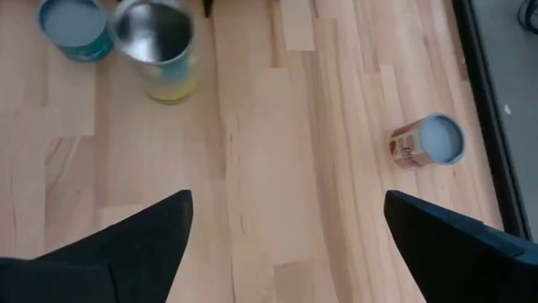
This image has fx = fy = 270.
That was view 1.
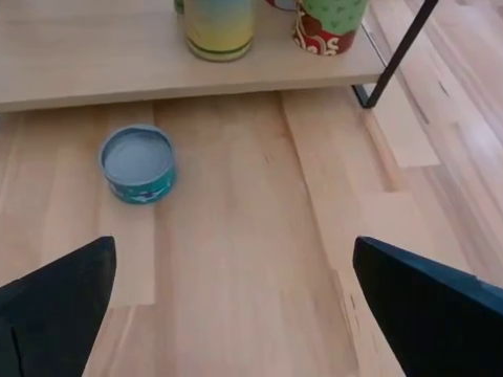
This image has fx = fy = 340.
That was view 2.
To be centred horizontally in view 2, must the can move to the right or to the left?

Right.

